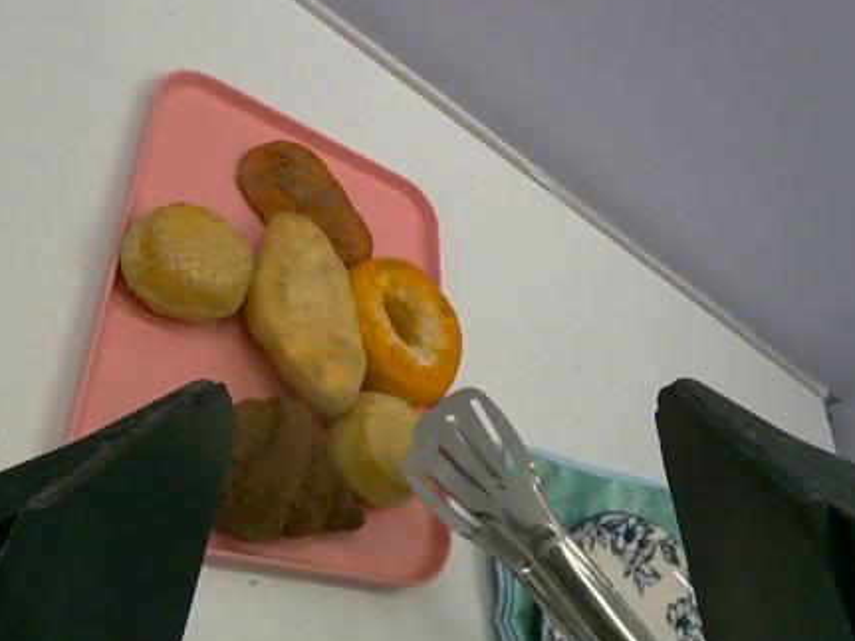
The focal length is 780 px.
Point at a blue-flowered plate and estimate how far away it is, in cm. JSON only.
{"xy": [639, 558], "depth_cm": 56.2}
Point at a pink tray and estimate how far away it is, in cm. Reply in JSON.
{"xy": [203, 124], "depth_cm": 48.9}
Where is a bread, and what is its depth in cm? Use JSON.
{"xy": [282, 177], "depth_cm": 48.3}
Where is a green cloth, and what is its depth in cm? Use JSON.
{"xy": [578, 491], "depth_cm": 54.9}
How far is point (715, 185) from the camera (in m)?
0.77
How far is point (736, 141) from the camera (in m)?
0.73
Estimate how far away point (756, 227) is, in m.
0.81
